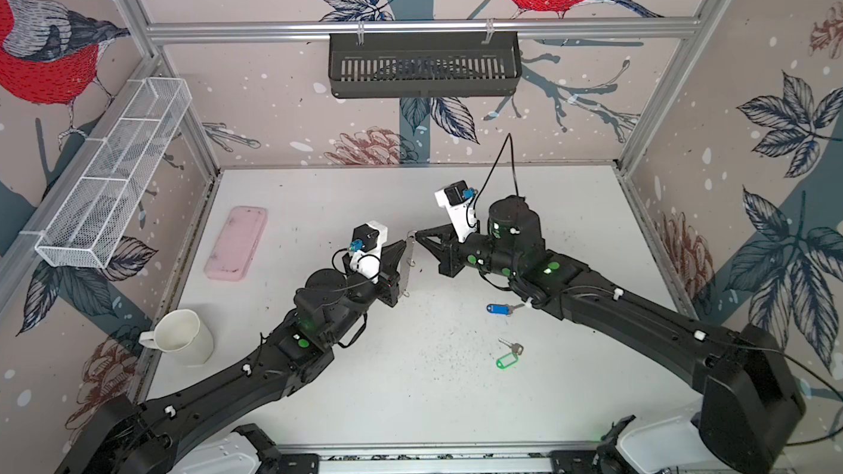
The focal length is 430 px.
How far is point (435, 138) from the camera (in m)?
1.235
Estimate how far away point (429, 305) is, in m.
0.966
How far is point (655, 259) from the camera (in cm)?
105.1
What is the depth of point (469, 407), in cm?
83.1
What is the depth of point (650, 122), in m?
1.148
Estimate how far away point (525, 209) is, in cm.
62.1
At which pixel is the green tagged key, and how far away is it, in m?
(507, 360), 0.883 m
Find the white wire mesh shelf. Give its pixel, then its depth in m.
(134, 138), 0.879 m
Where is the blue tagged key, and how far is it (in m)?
(505, 310), 0.952 m
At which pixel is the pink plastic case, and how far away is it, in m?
(231, 258), 1.030 m
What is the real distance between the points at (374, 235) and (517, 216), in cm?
20.6
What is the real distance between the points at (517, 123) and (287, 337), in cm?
86.2
